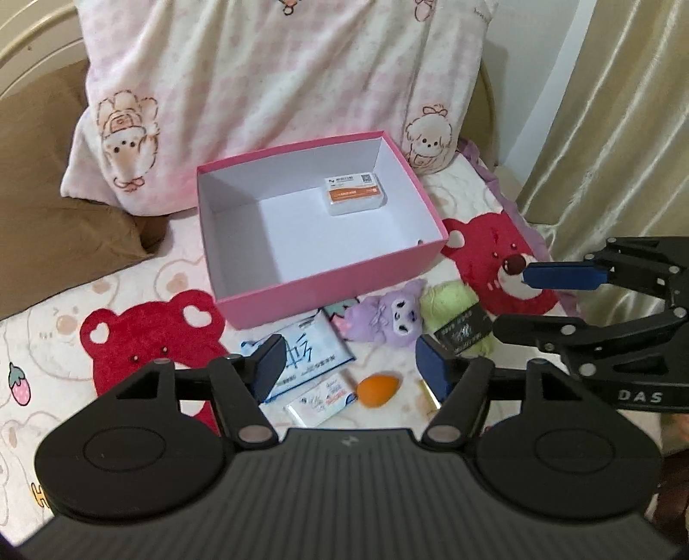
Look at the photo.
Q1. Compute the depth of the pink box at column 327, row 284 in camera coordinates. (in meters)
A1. 0.364 m

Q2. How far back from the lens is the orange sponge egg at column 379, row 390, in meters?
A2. 0.359 m

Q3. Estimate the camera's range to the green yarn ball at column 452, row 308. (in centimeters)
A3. 38.3 cm

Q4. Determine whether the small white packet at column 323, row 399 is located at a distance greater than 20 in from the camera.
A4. nope

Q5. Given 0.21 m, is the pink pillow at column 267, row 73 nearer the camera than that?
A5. nope

